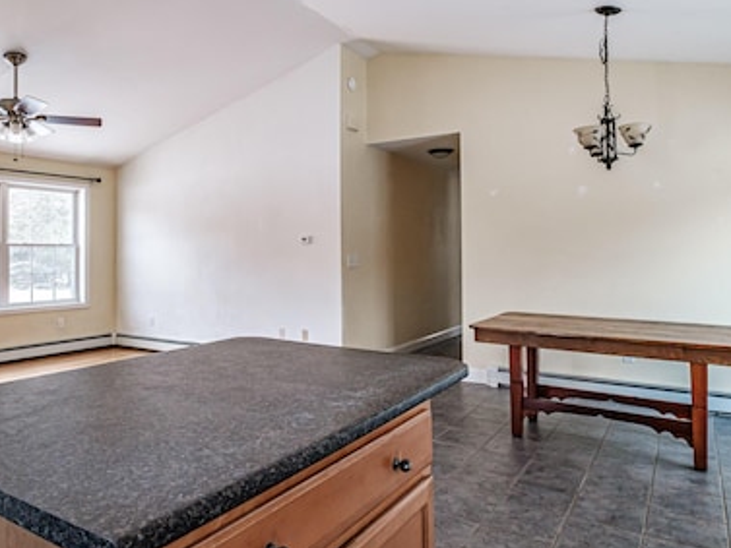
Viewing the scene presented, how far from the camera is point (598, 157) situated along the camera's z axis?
4481 mm

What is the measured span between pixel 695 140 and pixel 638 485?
2622 millimetres

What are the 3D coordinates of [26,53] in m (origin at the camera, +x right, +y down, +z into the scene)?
(-2.55, -1.66, 4.00)

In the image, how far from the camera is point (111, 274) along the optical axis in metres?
7.06

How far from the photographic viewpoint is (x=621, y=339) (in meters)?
3.39

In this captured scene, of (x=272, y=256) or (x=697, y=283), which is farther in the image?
(x=272, y=256)

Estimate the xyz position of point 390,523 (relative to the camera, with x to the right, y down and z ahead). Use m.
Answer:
(0.05, 0.56, 1.35)

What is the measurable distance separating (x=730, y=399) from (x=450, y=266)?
398cm

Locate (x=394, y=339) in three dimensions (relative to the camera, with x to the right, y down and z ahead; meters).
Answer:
(0.29, 0.68, 6.30)

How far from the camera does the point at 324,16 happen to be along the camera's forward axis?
4.50m

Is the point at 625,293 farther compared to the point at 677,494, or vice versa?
the point at 625,293

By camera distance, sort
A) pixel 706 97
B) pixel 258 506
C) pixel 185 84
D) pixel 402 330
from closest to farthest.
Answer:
pixel 258 506 < pixel 706 97 < pixel 185 84 < pixel 402 330

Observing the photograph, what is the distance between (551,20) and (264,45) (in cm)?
245

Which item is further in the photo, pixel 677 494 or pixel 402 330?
pixel 402 330

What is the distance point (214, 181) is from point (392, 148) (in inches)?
77.6

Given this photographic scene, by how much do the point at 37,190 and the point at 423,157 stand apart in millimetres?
4518

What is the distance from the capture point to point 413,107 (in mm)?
5464

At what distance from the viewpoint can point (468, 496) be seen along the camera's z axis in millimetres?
3005

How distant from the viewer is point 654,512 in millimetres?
2902

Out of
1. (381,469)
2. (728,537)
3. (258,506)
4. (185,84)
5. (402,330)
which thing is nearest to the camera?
(258,506)

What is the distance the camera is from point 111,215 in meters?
7.02

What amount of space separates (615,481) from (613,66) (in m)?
3.12

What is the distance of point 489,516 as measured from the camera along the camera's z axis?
2810 millimetres
